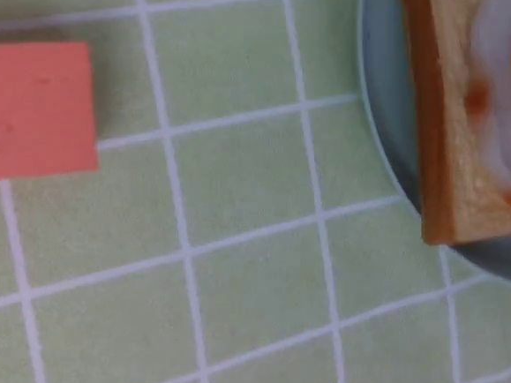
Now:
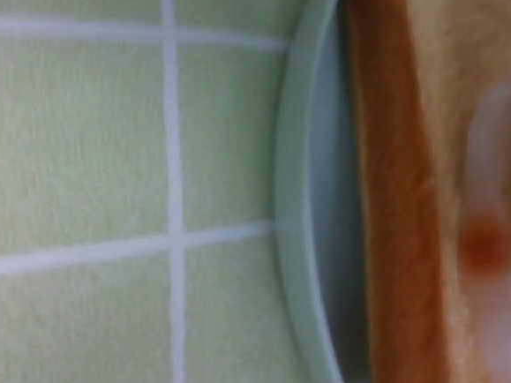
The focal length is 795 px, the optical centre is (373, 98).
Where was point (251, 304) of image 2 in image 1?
[352, 137]
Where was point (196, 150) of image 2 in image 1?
[308, 54]
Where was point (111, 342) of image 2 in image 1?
[274, 159]
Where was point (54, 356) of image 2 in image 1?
[245, 167]
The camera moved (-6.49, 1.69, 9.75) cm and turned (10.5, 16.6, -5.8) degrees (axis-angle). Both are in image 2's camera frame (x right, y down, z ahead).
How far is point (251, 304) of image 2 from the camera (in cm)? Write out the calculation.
Match in image 1: (352, 137)
Lens distortion: small
Without the rotation = (352, 137) rotated by (-10.5, -16.6, 5.8) degrees = (97, 278)
Parallax in x = 97 − 251 = -154 px
Pixels from centre = 97 − 373 = -276 px
Depth = (focal length × move right − pixels from centre × move ahead) / parallax = (795 × (-6.49) − (-276) × 9.75) / (-154) = (-5159.55 − (-2691)) / (-154) = -2468.55 / (-154) = 16.0 cm
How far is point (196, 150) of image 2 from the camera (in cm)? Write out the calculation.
Match in image 1: (308, 54)
Lens distortion: small
Without the rotation = (308, 54) rotated by (-10.5, -16.6, 5.8) degrees = (60, 184)
Parallax in x = 60 − 196 = -136 px
Pixels from centre = 60 − 373 = -313 px
Depth = (focal length × move right − pixels from centre × move ahead) / parallax = (795 × (-6.49) − (-313) × 9.75) / (-136) = (-5159.55 − (-3051.75)) / (-136) = -2107.8 / (-136) = 15.5 cm
